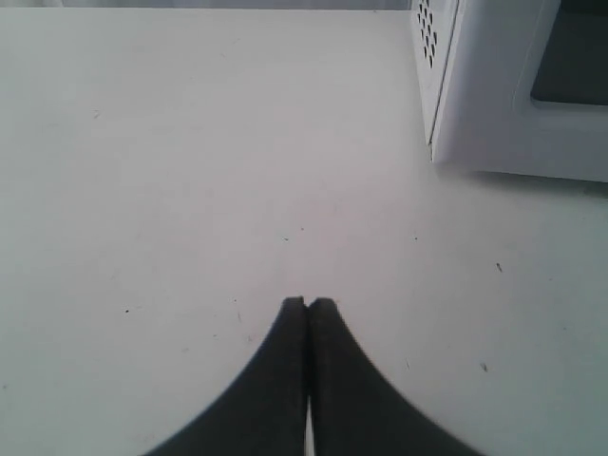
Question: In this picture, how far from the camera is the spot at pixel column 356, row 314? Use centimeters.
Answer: The spot at pixel column 356, row 314 sits about 27.7 centimeters away.

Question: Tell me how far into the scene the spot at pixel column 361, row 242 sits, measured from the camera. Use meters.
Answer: That's 0.323 meters.

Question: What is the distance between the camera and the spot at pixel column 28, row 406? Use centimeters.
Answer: It's about 23.7 centimeters away.

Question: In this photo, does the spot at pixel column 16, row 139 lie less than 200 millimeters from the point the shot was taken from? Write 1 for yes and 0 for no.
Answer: 0

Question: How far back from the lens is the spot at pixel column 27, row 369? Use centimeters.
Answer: Its depth is about 25.3 centimeters.

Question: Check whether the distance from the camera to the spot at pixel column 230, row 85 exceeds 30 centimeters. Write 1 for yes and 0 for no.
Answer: 1

